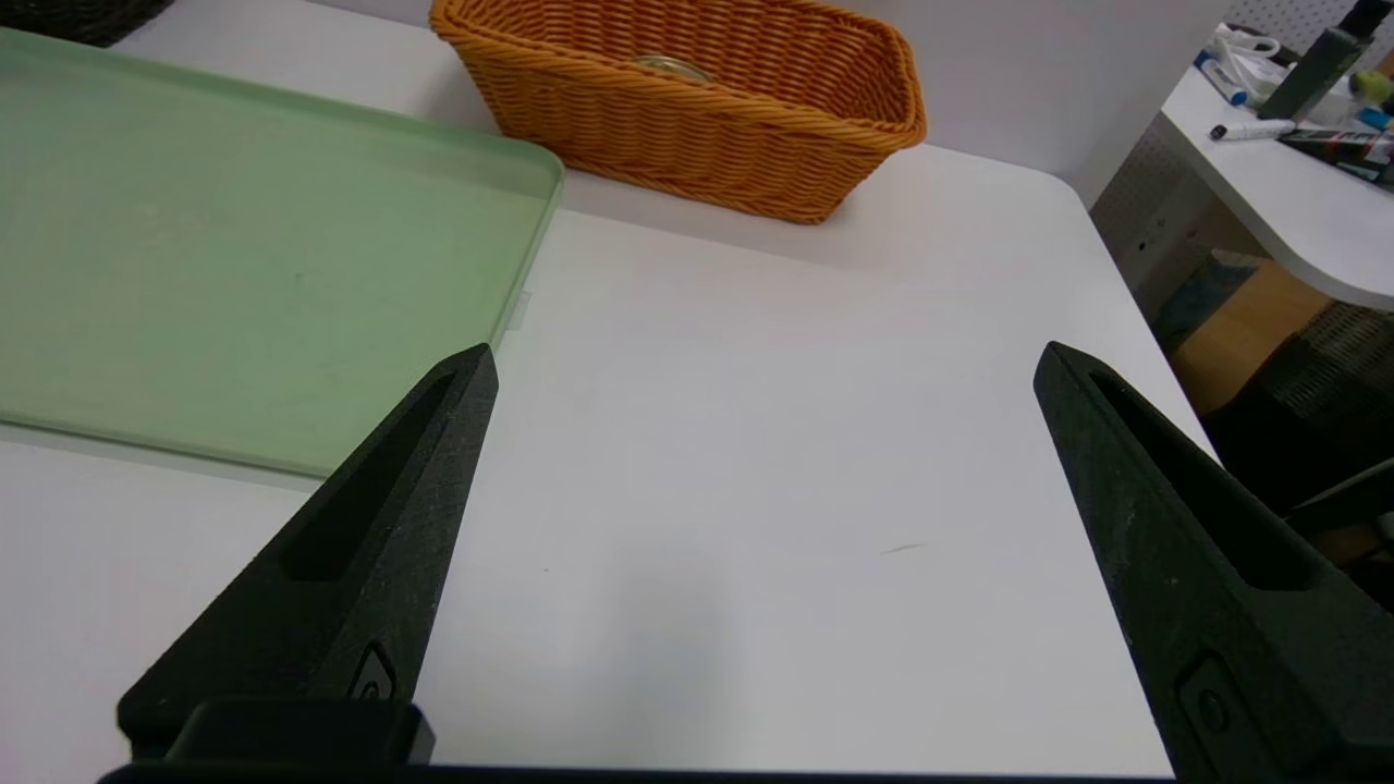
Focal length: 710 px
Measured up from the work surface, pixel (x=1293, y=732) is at 198mm.
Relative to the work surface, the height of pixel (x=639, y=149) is 30mm.
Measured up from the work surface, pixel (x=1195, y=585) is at 195mm.
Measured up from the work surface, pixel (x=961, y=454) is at 0mm.
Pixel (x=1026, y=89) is 60mm above the work surface.
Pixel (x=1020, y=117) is 38mm above the work surface.
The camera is 254mm above the work surface.
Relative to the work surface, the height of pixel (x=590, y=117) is 47mm.
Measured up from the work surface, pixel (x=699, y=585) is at 0mm.
